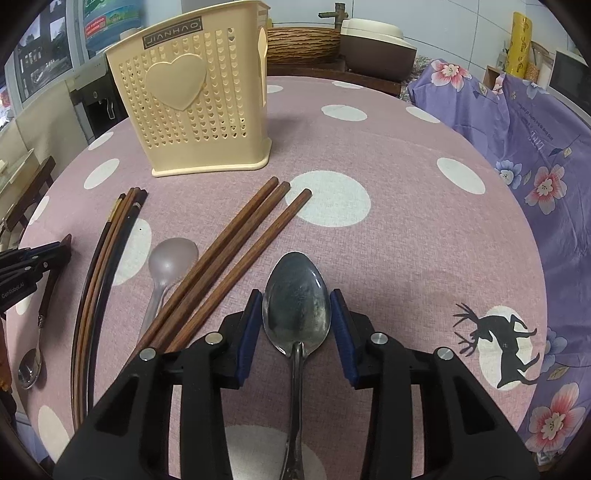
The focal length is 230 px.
[INFO] camera-to-pixel (388, 164) distance: 21.6 cm
[INFO] viewer distance to pixel (480, 230): 16.2 cm
[INFO] more distant of pixel (363, 394) / pixel (276, 74): Pixel (276, 74)
